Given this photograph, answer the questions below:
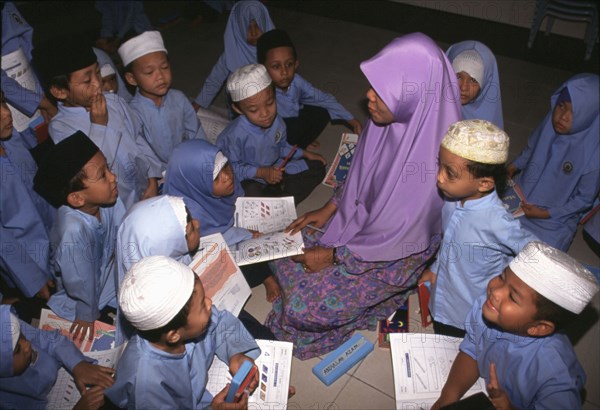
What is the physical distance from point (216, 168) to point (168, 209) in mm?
554

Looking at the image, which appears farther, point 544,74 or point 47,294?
point 544,74

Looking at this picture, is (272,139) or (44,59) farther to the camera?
(272,139)

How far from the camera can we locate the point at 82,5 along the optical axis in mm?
6922

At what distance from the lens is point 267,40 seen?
11.3 ft

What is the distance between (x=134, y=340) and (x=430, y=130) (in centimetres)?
163

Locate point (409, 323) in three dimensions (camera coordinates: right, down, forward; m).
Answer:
(0.67, 0.73, 2.65)

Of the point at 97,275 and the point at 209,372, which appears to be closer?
the point at 209,372

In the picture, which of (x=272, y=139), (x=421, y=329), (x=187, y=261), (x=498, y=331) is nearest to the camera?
(x=498, y=331)

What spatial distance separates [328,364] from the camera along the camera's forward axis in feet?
8.03

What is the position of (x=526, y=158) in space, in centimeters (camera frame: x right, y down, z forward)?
(166, -34, 317)

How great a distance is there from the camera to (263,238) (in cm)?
258

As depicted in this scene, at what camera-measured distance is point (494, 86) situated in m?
2.83

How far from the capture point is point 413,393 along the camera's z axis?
206 cm

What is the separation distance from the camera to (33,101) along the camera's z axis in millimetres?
2990

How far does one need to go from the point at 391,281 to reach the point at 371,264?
142 mm

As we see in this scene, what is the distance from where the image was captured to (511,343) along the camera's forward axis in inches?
70.9

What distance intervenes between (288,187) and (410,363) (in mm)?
1680

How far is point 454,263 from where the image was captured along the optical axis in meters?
2.13

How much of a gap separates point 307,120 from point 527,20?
159 inches

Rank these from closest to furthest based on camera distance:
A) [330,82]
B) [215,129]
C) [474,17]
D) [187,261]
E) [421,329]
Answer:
[187,261]
[421,329]
[215,129]
[330,82]
[474,17]

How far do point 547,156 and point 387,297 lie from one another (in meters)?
1.58

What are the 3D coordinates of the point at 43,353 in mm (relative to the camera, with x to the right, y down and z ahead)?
(-1255, 727, 2117)
